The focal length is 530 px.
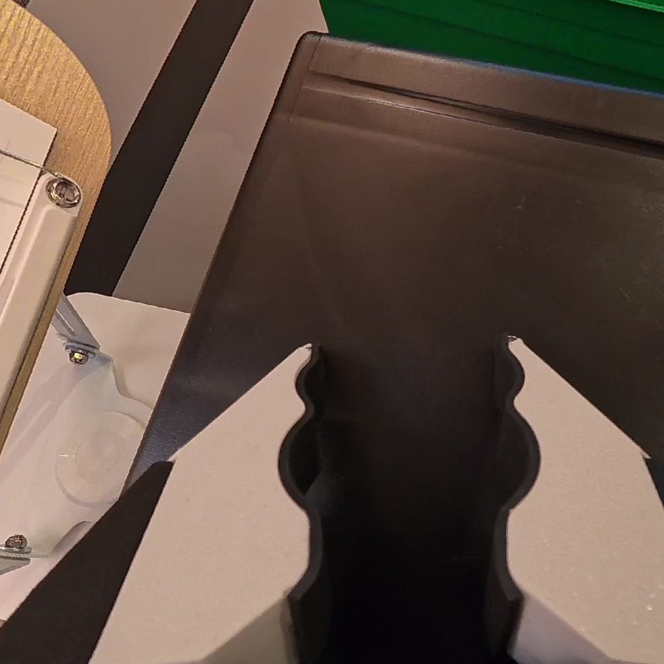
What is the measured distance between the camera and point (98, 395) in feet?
1.298

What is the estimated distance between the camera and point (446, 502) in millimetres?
135

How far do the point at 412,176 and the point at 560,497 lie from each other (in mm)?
122

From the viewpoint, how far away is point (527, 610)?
6.1 cm

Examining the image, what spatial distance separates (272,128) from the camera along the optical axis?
190mm

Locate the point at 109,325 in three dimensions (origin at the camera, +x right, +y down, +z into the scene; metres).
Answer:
(-0.156, 0.000, 0.419)

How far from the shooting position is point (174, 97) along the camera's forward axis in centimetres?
49.0

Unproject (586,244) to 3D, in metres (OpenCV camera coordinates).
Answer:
(0.078, -0.026, 0.155)

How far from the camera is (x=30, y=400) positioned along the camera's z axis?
405 mm

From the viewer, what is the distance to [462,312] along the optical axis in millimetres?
154

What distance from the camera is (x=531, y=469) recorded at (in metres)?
0.085

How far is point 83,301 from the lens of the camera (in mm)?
429

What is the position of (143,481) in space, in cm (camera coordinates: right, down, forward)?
(-3.0, 2.6, 9.1)
